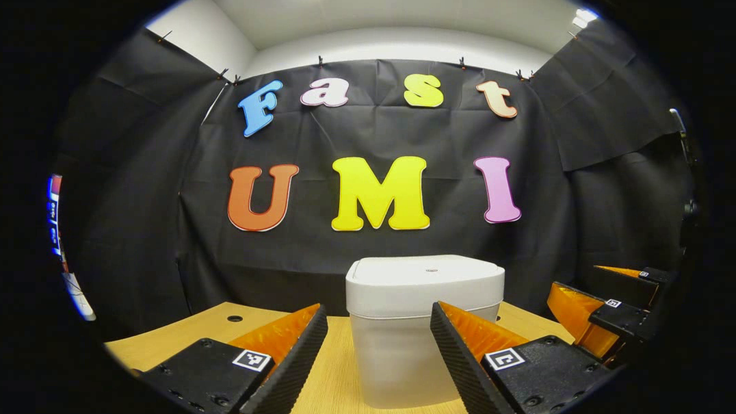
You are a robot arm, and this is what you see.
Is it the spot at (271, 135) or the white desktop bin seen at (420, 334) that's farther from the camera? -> spot at (271, 135)
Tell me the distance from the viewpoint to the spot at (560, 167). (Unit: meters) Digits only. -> 0.639
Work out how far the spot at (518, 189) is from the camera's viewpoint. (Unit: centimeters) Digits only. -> 72.2
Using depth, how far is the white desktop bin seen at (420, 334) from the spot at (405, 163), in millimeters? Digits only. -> 724
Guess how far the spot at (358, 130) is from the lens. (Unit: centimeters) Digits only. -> 84.5
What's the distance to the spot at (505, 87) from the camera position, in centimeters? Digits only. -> 79.9
